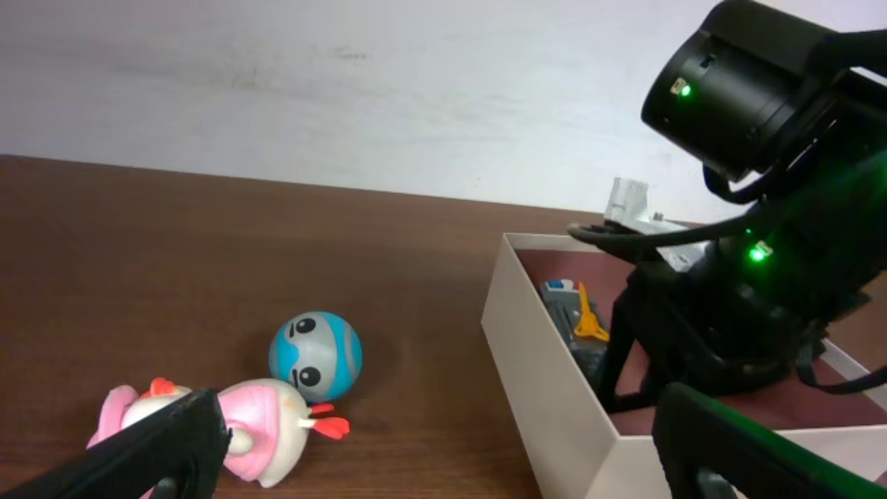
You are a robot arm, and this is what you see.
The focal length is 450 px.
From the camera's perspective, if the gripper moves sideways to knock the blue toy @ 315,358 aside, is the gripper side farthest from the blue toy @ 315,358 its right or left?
Right.
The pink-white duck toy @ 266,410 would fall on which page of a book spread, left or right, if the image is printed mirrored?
Right.
